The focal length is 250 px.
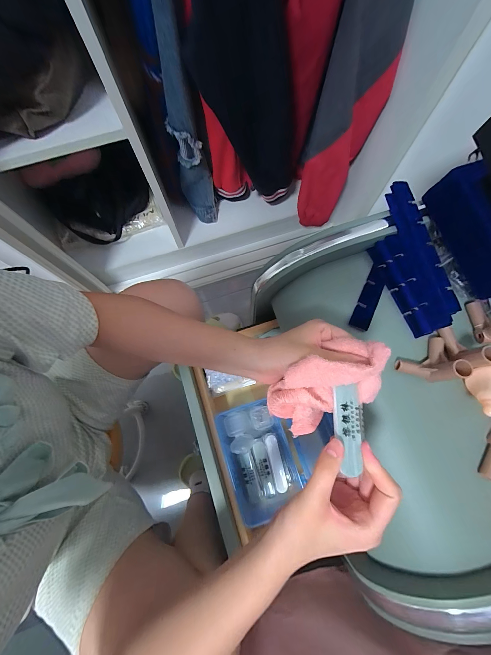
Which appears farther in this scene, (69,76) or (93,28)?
(69,76)

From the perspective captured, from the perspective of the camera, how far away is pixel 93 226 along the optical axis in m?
0.759

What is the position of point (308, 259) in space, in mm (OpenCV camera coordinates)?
(86, -93, 344)

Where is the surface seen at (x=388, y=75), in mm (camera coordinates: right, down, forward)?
(272, -478, 481)

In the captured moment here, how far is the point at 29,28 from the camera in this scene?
0.329 m

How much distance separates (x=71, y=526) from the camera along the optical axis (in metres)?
0.382

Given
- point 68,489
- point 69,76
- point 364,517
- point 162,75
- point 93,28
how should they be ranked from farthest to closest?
point 162,75 → point 69,76 → point 93,28 → point 68,489 → point 364,517

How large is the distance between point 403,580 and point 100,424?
490 mm

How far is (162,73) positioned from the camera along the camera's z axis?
17.45 inches

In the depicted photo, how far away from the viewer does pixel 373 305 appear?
32.9cm

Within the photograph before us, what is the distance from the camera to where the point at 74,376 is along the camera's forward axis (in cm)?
38.8

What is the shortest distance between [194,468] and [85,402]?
40.0 centimetres

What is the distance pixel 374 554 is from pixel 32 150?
0.794 metres

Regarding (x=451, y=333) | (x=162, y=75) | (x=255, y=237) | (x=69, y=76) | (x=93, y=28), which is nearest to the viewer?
(x=451, y=333)

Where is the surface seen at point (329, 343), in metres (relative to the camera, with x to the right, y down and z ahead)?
(0.081, 0.016, 0.245)

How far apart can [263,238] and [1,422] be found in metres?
0.791

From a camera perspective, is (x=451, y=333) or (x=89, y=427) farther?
(x=89, y=427)

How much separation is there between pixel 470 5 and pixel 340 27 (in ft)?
0.597

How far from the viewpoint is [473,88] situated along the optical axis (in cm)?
44.4

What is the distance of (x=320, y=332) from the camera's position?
0.256 m

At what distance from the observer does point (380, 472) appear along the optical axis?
19.8 cm

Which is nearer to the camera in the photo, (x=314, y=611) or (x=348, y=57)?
(x=314, y=611)

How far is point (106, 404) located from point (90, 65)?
53.2cm
